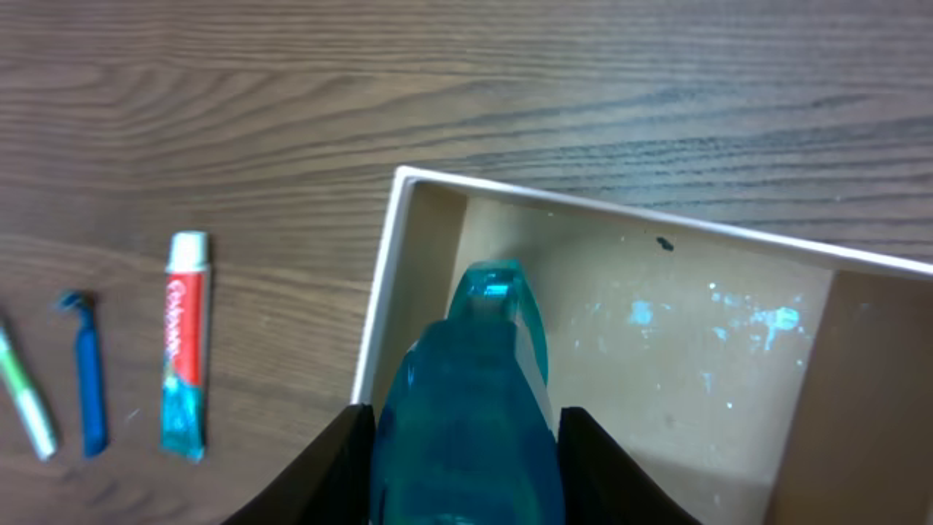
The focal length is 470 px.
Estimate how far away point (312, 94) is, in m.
0.280
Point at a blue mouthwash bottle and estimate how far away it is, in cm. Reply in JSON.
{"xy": [464, 449], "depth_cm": 7.4}
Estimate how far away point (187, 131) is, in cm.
30.2
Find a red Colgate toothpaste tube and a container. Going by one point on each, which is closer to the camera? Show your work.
Red Colgate toothpaste tube: pixel (190, 269), depth ≈ 28.4 cm
Container: pixel (739, 337), depth ≈ 23.1 cm
Depths: 23.1 < 28.4
Answer: container
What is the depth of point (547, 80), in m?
0.249
